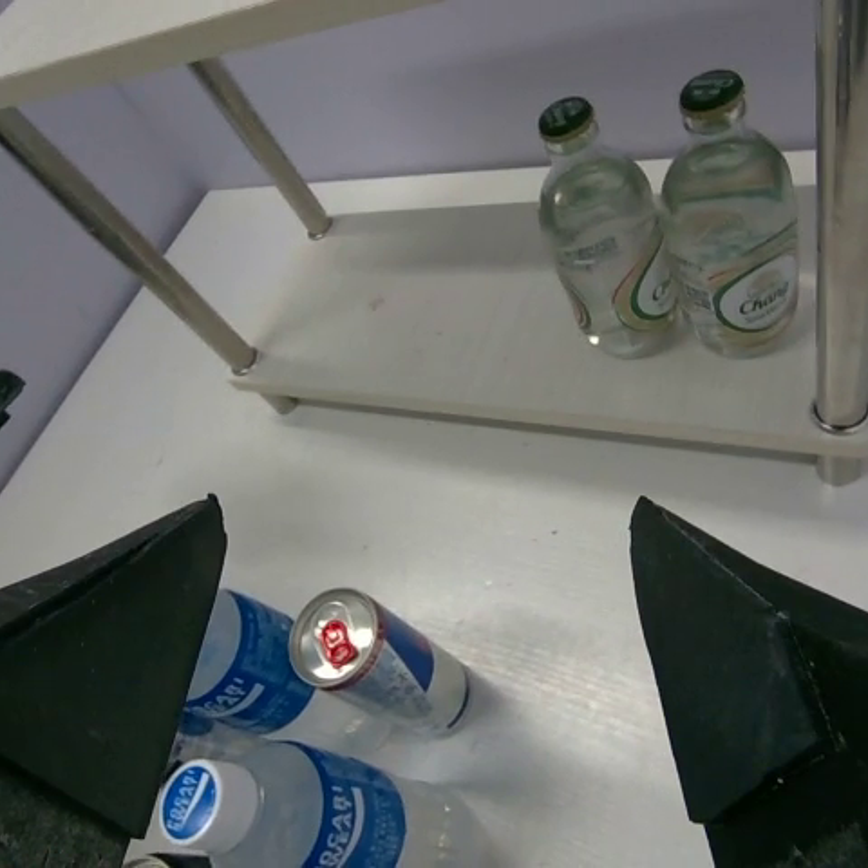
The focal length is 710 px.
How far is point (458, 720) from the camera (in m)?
0.44
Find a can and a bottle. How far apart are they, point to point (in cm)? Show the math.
Can: at (351, 650), depth ≈ 35.2 cm
Bottle: at (597, 203), depth ≈ 36.9 cm
Difference in the image plane ≈ 26.0 cm
Depth difference = 36.9 − 35.2 = 1.7 cm
Straight-line distance = √(difference in the image plane² + depth difference²) = √(26.0² + 1.7²) = 26.1 cm
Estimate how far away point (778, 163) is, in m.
0.33
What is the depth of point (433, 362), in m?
0.53
